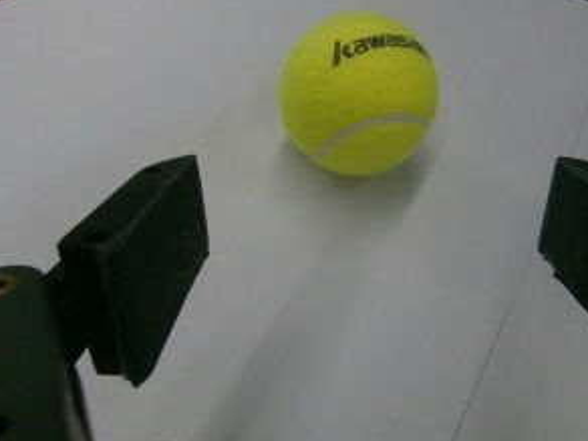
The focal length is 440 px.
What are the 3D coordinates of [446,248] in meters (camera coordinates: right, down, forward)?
(0.067, 0.012, 0.185)

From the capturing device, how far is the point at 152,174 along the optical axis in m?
0.10

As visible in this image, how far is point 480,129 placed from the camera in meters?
0.23

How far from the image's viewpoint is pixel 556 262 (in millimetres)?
91

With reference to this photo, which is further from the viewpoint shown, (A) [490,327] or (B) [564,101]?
(B) [564,101]

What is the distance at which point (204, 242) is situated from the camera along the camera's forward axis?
0.347ft

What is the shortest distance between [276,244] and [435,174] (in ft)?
0.28

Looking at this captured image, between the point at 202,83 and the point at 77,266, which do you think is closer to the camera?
the point at 77,266

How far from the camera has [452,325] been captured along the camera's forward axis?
16.6 centimetres

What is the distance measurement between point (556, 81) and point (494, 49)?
0.04 metres

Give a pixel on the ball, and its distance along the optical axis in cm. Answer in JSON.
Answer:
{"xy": [359, 91], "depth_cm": 15.6}

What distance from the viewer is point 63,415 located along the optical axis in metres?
0.05

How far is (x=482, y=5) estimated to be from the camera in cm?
28.6

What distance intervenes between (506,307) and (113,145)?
18.5 cm

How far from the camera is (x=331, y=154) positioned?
173 millimetres

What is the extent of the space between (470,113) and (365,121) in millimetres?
104

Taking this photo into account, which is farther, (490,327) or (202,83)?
(202,83)

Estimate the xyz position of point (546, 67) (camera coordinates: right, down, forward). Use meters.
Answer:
(0.159, -0.096, 0.256)
